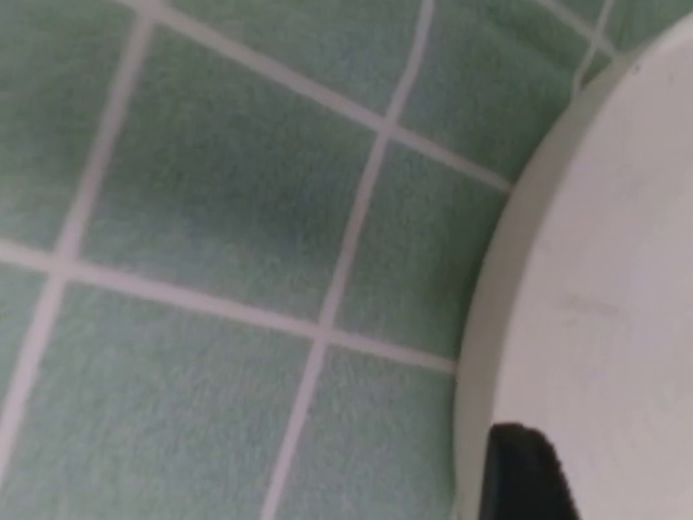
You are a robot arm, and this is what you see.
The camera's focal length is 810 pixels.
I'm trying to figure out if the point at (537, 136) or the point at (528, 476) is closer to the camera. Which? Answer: The point at (528, 476).
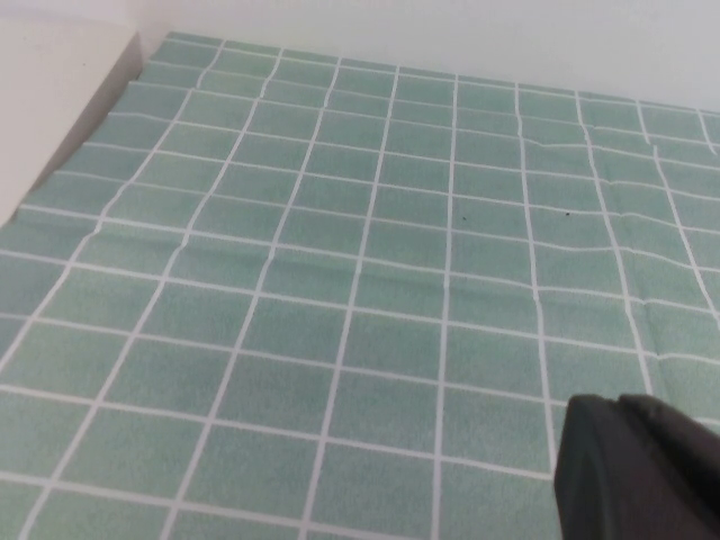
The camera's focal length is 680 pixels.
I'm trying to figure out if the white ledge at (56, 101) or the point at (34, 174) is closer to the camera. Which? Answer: The point at (34, 174).
